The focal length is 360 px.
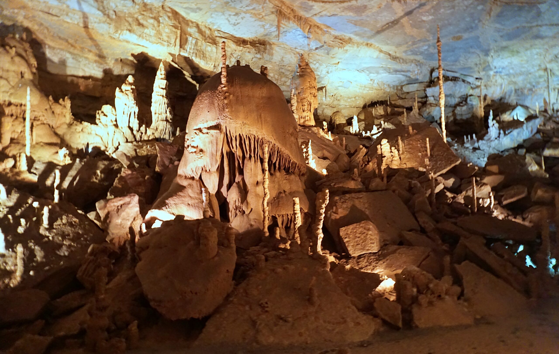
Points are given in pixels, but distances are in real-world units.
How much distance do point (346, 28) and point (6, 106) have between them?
43.8 ft

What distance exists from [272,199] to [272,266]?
8.88 ft

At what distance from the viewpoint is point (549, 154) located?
18.3 metres

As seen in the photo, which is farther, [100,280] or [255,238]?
[255,238]

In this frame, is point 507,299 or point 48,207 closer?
point 507,299

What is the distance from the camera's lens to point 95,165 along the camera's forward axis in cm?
1116

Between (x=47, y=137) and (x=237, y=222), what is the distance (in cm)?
773

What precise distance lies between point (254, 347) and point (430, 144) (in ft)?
35.2

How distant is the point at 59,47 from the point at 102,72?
75.3 inches

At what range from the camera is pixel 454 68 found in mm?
21281

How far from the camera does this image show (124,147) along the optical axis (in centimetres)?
1231

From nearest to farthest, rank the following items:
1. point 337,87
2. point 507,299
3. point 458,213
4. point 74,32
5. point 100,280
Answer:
point 100,280, point 507,299, point 458,213, point 74,32, point 337,87

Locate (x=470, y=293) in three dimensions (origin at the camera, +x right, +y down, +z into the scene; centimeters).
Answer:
(363, 222, 689)

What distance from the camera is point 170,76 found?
17.7 meters

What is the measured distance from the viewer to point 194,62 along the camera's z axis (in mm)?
16453

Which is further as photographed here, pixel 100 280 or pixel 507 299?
pixel 507 299

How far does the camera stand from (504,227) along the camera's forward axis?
915cm

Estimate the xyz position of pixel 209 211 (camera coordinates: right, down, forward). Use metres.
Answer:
(-1.54, 0.77, 8.04)

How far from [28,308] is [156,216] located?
298cm

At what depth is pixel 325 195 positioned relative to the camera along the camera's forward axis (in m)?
8.52

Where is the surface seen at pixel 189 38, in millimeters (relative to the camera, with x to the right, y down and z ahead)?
(-3788, -5859, 15297)

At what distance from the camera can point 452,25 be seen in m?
15.9

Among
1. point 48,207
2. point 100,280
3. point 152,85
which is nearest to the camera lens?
point 100,280
